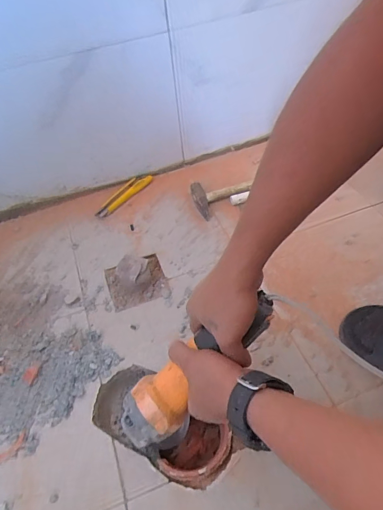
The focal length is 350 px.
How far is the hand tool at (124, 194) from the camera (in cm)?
78.2
